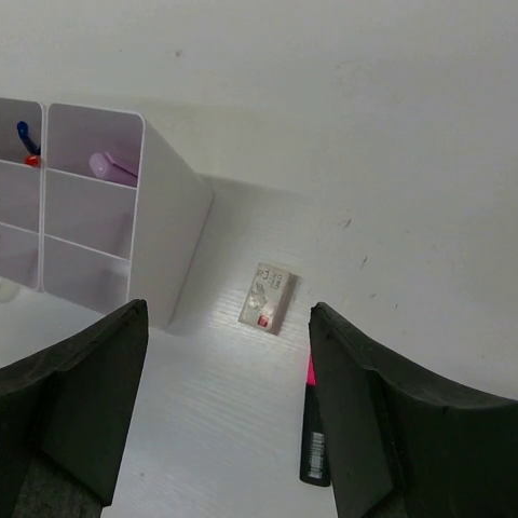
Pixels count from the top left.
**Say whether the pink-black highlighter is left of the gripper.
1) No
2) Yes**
1

